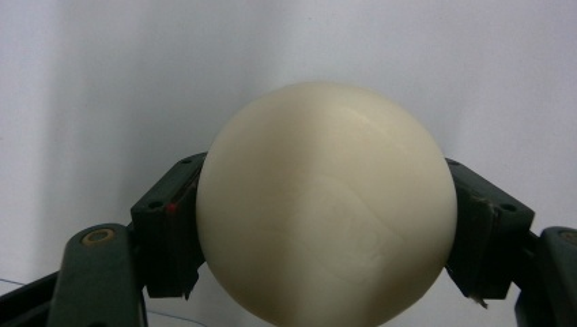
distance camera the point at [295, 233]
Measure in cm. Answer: 6.7 cm
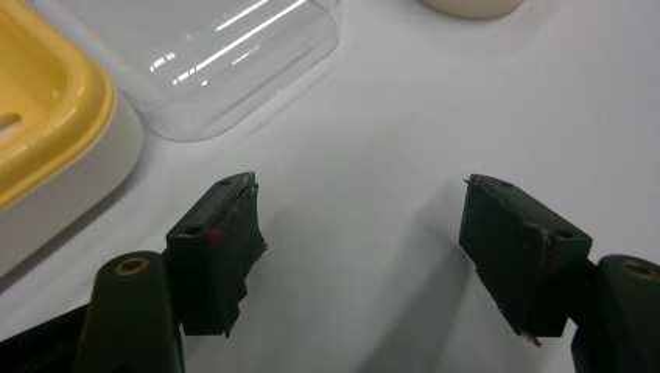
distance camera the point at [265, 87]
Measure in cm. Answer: 13.6 cm
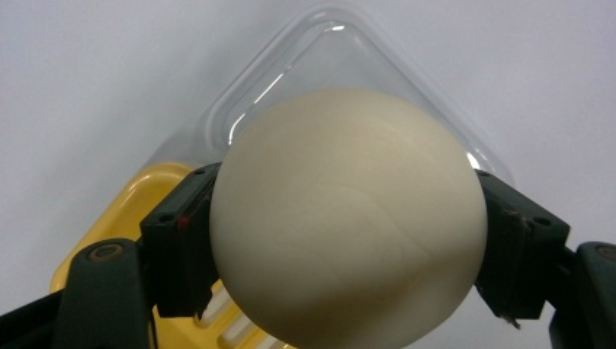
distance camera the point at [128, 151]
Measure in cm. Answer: 17.2 cm
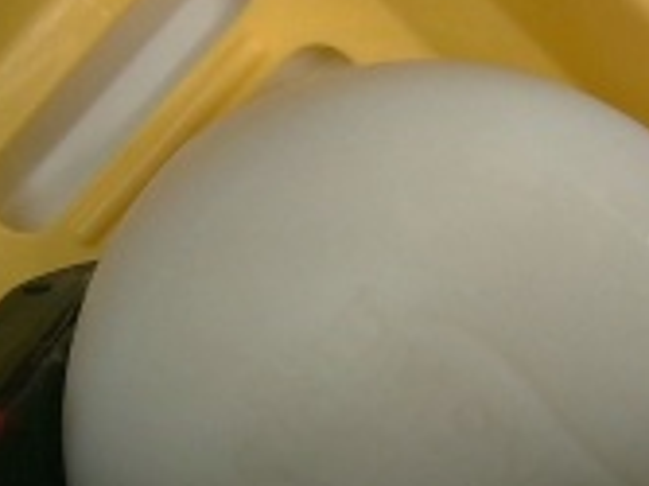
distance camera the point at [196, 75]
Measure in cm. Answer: 11.0 cm
